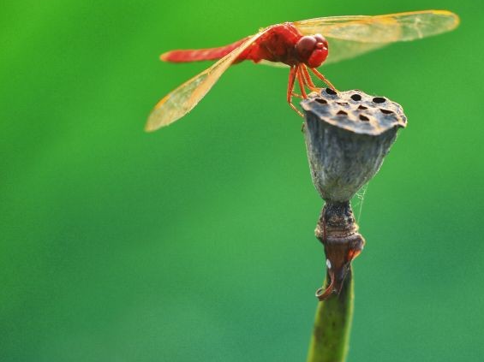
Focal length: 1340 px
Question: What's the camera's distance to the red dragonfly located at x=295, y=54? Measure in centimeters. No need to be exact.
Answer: approximately 26 centimetres

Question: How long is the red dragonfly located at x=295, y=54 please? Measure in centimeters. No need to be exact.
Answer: approximately 6 centimetres

